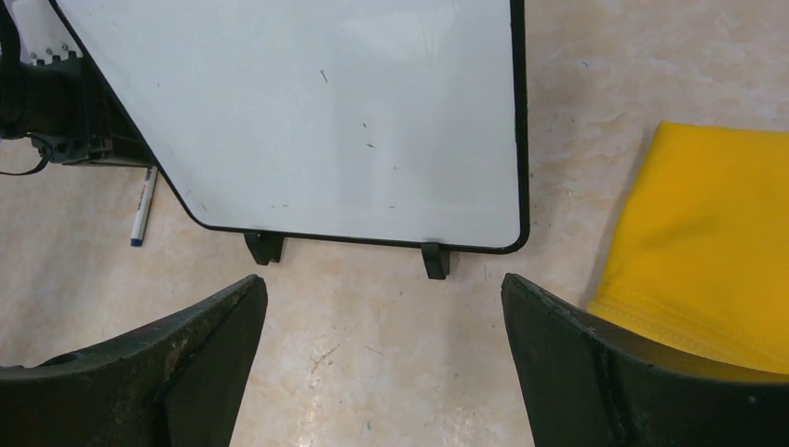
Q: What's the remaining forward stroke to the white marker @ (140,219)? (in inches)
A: approximately 8.1in
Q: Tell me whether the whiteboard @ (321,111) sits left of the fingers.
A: yes
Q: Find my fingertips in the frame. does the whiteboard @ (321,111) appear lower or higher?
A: higher
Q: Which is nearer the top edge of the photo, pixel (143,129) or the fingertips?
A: pixel (143,129)
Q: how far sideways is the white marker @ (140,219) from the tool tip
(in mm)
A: 272mm left
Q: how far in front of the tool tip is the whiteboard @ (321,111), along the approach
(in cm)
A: approximately 12.8cm
